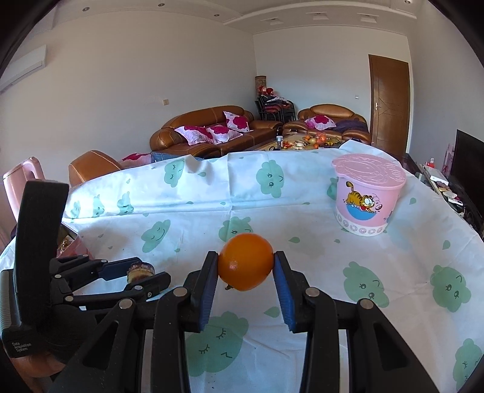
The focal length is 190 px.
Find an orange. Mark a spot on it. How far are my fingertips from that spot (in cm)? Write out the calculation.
Where the fingertips would meet: pixel (245, 259), depth ≈ 12.9 cm
Orange: pixel (245, 262), depth ≈ 10.4 cm
Forward = object depth - fingertip depth = 10.4 - 12.9 = -2.5 cm
Right of the fingertips ≈ 0.0 cm
Down from the fingertips ≈ -0.6 cm
Straight-line distance = sqrt(forward^2 + right^2 + down^2) = sqrt((-2.5)^2 + 0.0^2 + (-0.6)^2) = 2.6 cm
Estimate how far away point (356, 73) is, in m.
2.441
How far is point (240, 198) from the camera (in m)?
0.292
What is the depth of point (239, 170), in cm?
30.2
